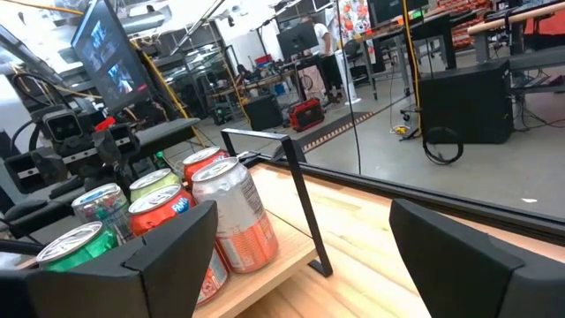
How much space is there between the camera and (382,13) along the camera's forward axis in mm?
2961

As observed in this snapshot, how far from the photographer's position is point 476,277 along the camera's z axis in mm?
67

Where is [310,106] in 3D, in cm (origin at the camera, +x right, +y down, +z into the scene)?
(41.6, -76.9, 403.1)

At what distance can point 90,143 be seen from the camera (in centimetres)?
52.5

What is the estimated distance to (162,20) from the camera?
4.72 m

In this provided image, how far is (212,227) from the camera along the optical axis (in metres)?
0.10

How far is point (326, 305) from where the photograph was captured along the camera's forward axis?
12.03 inches

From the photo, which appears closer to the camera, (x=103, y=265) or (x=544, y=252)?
(x=103, y=265)

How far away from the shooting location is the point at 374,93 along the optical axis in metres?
4.26

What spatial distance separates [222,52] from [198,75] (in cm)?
56.7

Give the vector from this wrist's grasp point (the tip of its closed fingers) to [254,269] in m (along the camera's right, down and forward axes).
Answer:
(-0.040, 0.103, 0.212)

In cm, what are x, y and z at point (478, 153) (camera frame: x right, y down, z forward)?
(139.3, -5.6, 200.6)

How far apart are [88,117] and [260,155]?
446 millimetres

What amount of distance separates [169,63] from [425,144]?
420.5 centimetres

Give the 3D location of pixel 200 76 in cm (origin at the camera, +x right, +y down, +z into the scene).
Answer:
(-137.1, -145.6, 491.4)

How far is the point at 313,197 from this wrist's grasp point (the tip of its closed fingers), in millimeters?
434

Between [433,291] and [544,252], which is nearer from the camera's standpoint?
[433,291]

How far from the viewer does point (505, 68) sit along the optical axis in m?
1.94

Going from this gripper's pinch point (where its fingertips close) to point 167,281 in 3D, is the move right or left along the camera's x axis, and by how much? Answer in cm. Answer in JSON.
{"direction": "left", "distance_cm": 3.8}

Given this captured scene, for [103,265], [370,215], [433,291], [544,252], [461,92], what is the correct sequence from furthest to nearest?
1. [461,92]
2. [370,215]
3. [544,252]
4. [433,291]
5. [103,265]

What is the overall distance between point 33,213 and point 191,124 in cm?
61.7

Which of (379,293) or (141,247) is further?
(379,293)

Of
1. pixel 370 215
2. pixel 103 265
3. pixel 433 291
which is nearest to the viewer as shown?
pixel 103 265

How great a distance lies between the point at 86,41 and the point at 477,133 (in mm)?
2455

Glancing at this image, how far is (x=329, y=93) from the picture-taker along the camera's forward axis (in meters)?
4.56

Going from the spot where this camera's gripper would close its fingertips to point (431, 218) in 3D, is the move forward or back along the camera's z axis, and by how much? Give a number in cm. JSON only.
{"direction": "back", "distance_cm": 2.4}

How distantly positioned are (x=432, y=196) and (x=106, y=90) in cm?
139.7
